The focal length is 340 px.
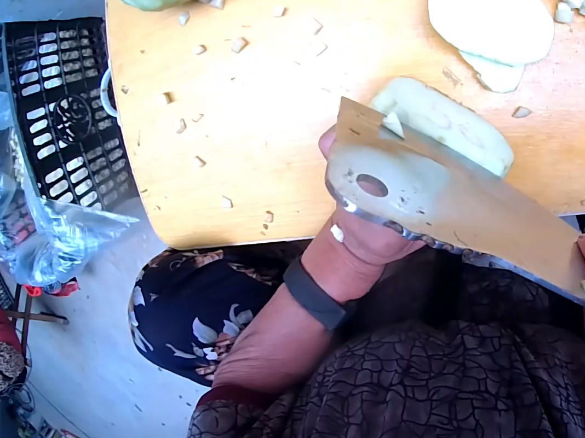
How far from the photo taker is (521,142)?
0.234 metres

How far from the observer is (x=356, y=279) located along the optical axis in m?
0.250

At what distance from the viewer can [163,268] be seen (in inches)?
12.23

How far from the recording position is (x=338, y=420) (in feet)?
0.626

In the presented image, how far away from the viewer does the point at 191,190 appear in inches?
13.14

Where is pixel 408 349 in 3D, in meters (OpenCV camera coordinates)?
(0.080, 0.096, 0.221)

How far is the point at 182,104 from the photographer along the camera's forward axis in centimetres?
29.5

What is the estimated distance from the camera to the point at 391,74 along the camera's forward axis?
24.2 centimetres

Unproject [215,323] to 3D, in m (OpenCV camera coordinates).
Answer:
(-0.074, 0.092, 0.292)

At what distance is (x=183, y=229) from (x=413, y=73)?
27.4 centimetres

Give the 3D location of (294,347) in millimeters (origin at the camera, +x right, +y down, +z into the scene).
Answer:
(-2, 103, 260)

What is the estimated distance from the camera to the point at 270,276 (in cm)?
35.0

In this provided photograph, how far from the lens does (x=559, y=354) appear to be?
0.176 meters
